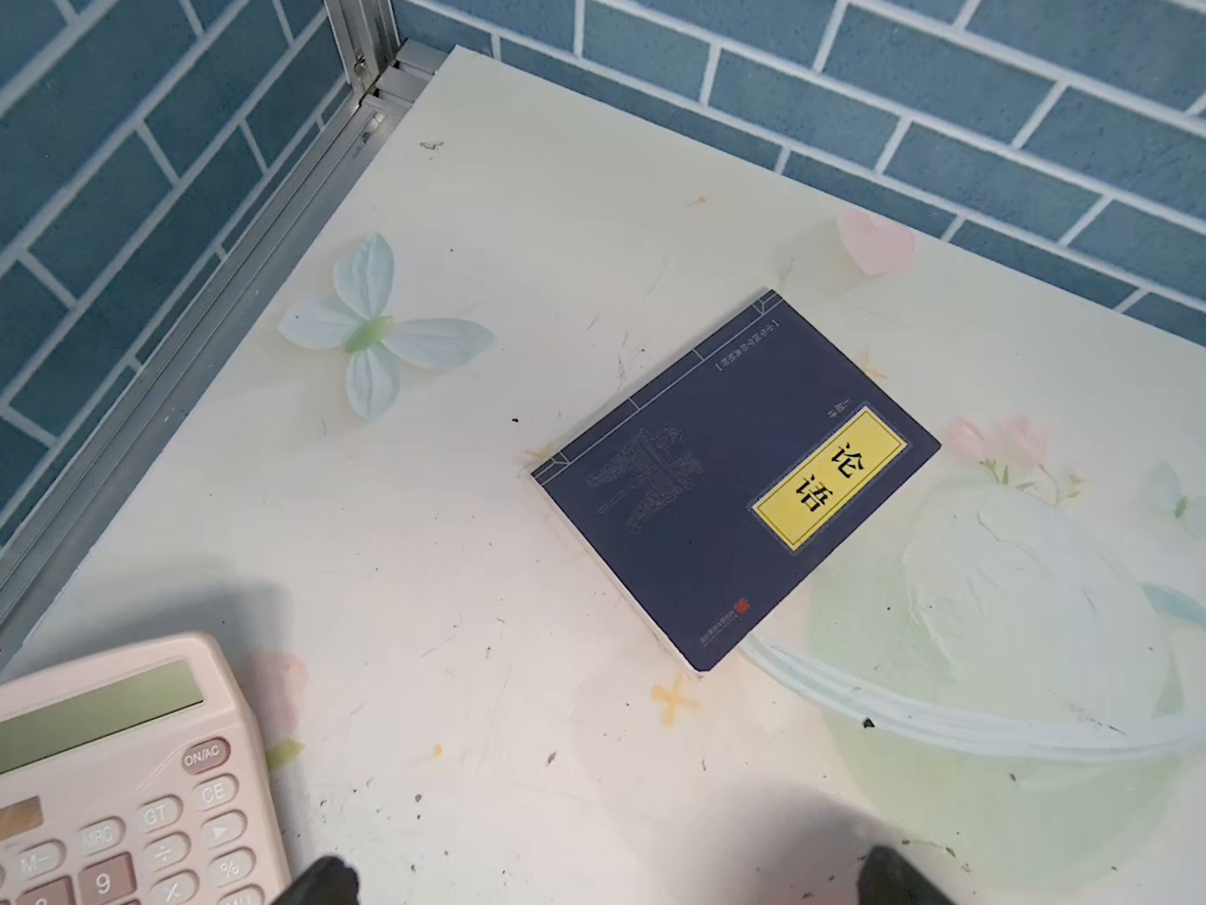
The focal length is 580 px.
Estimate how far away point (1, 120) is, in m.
0.257
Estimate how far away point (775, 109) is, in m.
0.376
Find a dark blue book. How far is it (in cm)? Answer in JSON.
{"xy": [718, 482], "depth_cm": 30.6}
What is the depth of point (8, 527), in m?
0.308
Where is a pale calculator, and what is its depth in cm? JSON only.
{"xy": [81, 783], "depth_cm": 22.4}
